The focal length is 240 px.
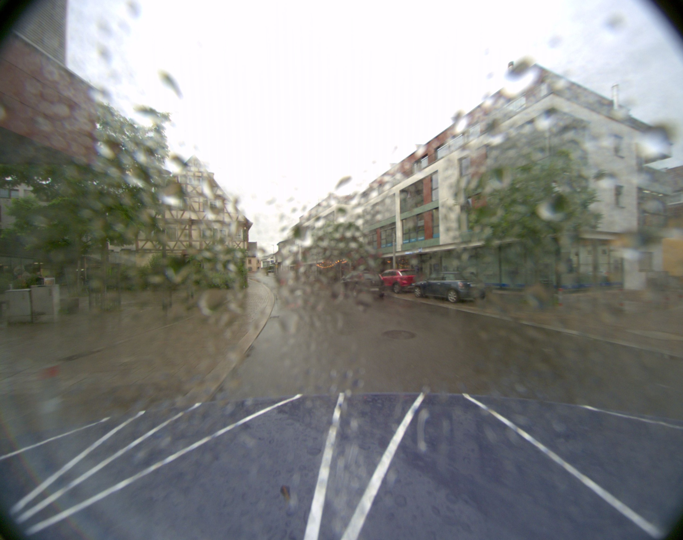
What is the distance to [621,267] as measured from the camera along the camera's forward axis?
15257 millimetres

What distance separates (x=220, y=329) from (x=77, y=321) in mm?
5257

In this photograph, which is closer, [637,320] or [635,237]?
[637,320]

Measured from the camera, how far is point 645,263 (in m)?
16.6

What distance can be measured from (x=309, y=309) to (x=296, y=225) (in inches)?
1503

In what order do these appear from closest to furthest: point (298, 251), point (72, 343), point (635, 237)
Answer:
1. point (72, 343)
2. point (635, 237)
3. point (298, 251)

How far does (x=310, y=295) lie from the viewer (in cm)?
1576

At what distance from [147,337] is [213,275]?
17.2m

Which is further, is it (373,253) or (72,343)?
(373,253)

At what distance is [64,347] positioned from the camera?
537 centimetres

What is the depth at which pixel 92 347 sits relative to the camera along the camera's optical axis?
540cm

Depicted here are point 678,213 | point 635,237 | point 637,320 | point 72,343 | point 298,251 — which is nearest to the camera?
point 72,343

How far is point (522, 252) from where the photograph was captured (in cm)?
1482

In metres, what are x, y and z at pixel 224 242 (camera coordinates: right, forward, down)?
(-12.49, 25.41, -3.16)

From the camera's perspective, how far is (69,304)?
839 cm

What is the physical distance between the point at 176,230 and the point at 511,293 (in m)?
29.0

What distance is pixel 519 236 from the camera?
10.5 m

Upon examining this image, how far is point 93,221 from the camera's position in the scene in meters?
8.11

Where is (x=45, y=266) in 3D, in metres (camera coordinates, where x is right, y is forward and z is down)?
(-42.67, 34.46, -0.82)

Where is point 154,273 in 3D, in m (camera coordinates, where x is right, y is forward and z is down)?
(-16.44, 20.89, 0.03)

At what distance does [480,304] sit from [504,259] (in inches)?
274

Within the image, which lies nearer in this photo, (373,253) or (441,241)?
(441,241)

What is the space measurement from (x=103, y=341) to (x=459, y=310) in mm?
11213
